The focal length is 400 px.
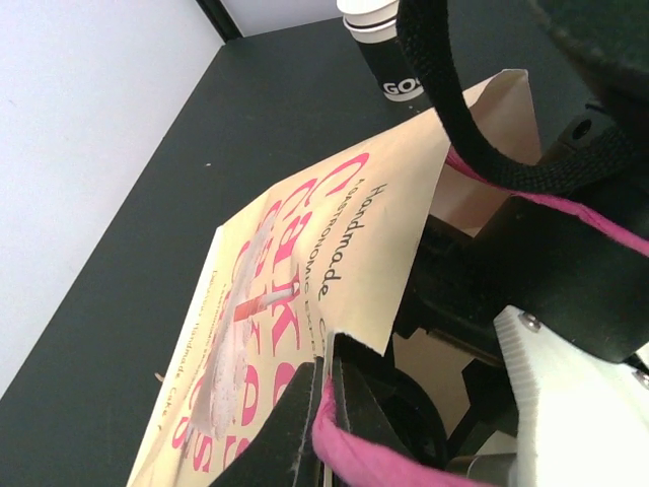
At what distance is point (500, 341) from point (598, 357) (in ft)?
0.095

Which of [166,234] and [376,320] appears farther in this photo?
[166,234]

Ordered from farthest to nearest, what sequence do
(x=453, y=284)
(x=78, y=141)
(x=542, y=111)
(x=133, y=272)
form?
(x=78, y=141), (x=133, y=272), (x=542, y=111), (x=453, y=284)

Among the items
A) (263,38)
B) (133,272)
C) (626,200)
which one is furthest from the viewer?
(263,38)

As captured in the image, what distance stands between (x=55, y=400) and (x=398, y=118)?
54.6 centimetres

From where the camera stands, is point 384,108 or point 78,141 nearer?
point 384,108

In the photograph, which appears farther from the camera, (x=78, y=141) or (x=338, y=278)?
(x=78, y=141)

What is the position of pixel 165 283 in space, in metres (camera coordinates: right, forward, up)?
(-0.204, 0.507, -0.048)

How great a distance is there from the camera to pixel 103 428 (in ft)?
1.420

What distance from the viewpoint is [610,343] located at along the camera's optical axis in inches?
4.16

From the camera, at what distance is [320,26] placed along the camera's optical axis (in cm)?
66.4

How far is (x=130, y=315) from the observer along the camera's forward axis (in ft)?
1.660

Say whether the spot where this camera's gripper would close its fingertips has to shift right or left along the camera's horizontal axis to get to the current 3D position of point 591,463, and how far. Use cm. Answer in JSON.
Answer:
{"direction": "right", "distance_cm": 5.1}

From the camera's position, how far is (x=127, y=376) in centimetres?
45.6

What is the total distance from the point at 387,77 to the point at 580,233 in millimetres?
414

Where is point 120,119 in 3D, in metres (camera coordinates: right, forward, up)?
(-0.343, 0.660, 0.213)

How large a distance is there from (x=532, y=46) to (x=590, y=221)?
452mm

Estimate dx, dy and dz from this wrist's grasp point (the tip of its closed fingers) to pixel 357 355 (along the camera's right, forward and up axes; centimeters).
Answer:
(0.8, 1.5, 0.3)

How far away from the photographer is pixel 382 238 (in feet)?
0.365

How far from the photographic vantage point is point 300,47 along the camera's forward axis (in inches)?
25.92

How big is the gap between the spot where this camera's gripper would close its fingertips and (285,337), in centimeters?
4.9

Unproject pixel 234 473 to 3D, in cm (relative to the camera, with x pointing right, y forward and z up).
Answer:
(-1.2, 5.1, -2.9)

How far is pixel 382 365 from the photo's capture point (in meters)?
0.114

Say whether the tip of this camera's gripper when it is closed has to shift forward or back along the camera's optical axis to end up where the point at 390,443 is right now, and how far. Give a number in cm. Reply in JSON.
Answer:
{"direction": "back", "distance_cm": 3.9}

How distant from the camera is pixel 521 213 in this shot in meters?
0.117

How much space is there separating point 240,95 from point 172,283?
0.340m
